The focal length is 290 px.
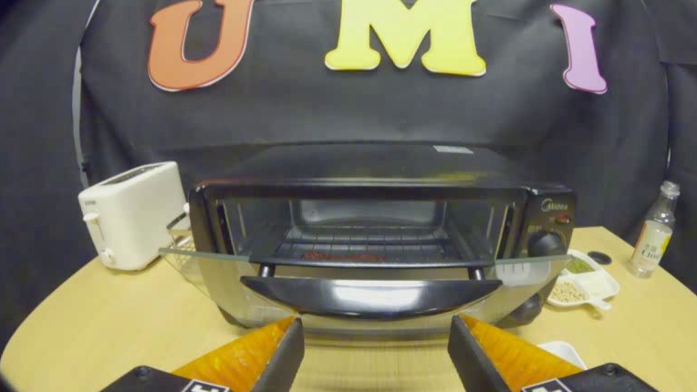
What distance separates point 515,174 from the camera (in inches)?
9.76

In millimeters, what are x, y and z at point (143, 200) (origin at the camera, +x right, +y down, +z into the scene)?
(-348, 3, 402)

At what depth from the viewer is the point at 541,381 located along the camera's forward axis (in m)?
0.063

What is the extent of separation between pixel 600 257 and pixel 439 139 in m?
0.420

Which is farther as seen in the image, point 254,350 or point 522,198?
point 522,198

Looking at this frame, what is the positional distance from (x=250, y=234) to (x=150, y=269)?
0.914ft

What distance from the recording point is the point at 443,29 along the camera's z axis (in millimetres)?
516

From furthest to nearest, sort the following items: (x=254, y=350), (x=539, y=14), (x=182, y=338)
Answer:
(x=539, y=14) → (x=182, y=338) → (x=254, y=350)

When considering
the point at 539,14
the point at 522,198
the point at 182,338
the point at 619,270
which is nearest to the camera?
the point at 522,198

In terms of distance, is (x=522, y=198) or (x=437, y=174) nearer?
(x=522, y=198)

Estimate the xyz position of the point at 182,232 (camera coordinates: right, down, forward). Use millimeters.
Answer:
(-238, 55, 368)

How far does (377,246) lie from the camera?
39.3cm

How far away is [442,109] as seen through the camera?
1.839 feet

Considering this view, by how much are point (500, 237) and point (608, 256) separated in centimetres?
37.1

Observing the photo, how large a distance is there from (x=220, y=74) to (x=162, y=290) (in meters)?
0.497

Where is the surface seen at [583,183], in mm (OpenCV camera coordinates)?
(602, -46, 579)

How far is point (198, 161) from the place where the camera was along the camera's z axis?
0.592m

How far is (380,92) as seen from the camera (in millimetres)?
559

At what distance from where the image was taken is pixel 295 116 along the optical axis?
574 millimetres

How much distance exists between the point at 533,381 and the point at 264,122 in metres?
0.615

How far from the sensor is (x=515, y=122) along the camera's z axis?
1.813 ft

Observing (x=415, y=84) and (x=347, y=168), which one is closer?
(x=347, y=168)

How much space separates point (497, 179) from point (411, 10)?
532 mm
